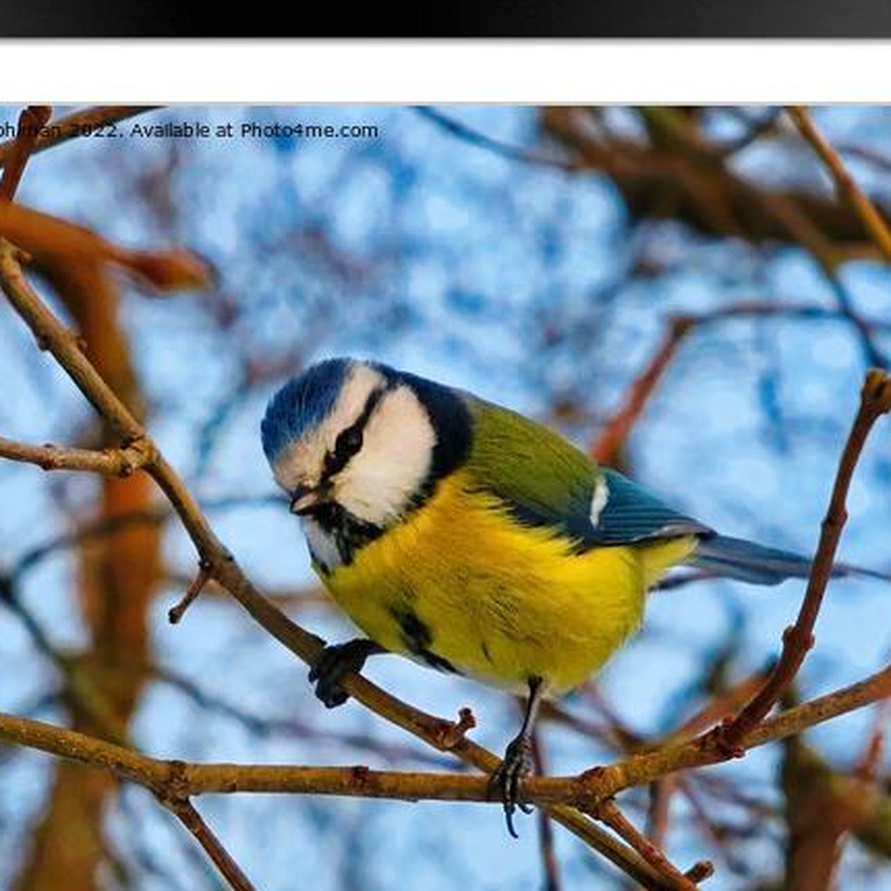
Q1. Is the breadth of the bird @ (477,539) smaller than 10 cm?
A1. yes

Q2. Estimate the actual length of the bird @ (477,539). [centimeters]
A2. Approximately 10.5 cm.

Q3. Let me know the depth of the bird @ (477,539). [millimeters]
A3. 429 mm.

